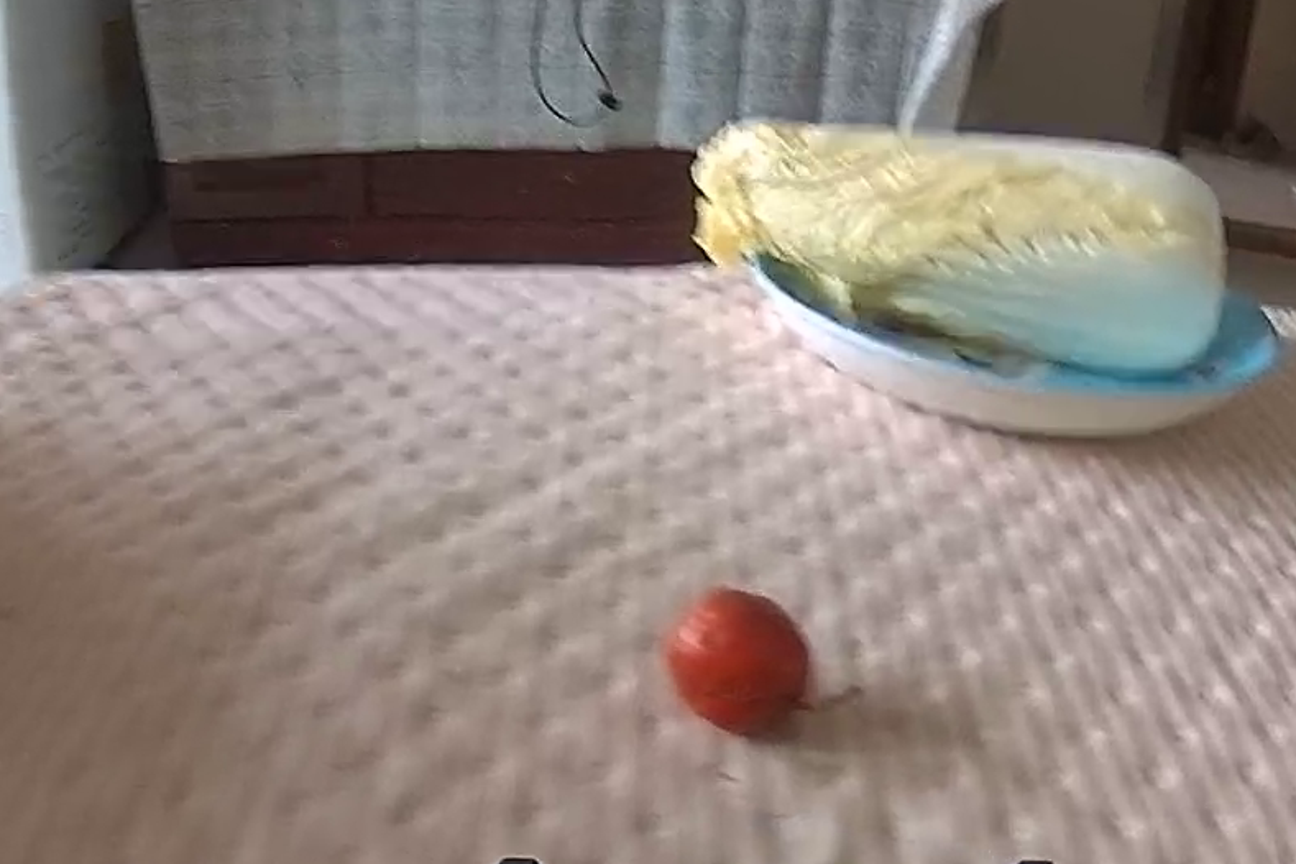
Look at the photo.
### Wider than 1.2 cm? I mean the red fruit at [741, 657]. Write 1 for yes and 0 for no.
1

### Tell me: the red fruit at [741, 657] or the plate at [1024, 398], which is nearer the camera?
the red fruit

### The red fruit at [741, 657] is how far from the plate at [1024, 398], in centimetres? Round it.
~17 cm

